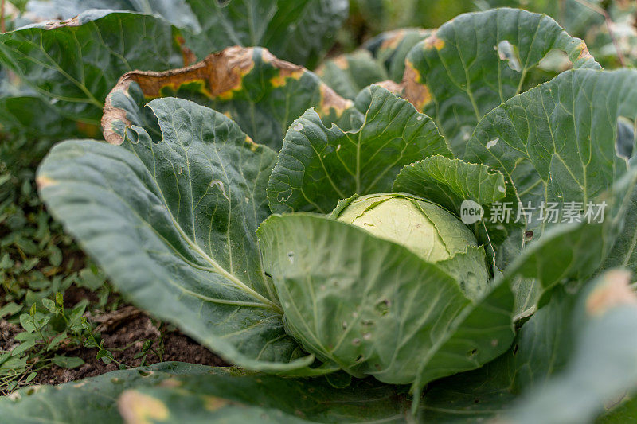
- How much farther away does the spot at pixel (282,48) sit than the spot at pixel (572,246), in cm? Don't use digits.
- fifty-three centimetres
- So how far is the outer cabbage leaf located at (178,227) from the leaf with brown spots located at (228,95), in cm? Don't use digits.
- twenty-four centimetres
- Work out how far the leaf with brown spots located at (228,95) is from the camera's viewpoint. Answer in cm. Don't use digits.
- eighty-five centimetres
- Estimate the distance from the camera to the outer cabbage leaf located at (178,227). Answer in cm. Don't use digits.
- sixty-seven centimetres
